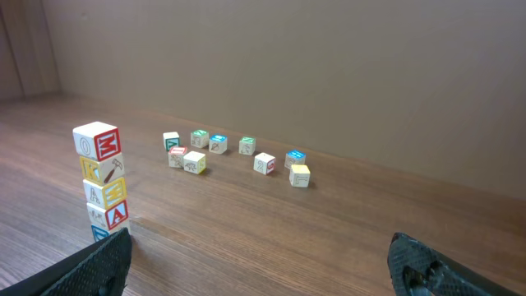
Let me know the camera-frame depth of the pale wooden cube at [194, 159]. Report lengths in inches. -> Looks like 19.3 inches.
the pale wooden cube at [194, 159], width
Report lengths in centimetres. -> 4.0 centimetres wide.
